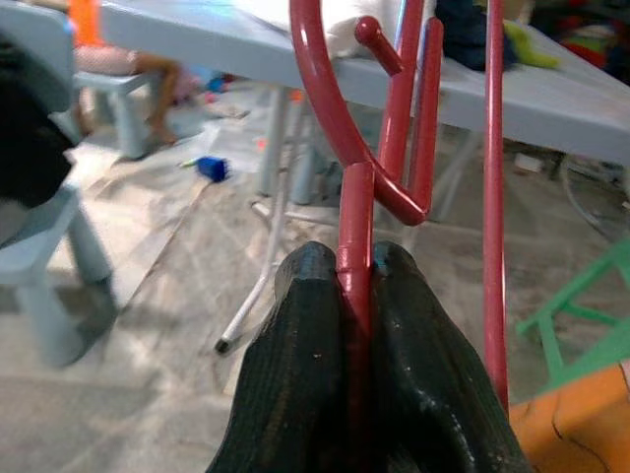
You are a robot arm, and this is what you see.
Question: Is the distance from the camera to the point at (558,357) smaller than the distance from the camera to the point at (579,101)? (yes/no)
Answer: no

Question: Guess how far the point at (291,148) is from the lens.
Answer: around 93.6 cm

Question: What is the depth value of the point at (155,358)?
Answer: around 90.4 cm

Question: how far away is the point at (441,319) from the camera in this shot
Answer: around 6.5 cm

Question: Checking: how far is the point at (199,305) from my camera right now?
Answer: around 103.1 cm

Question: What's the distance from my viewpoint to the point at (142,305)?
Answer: around 100.3 cm

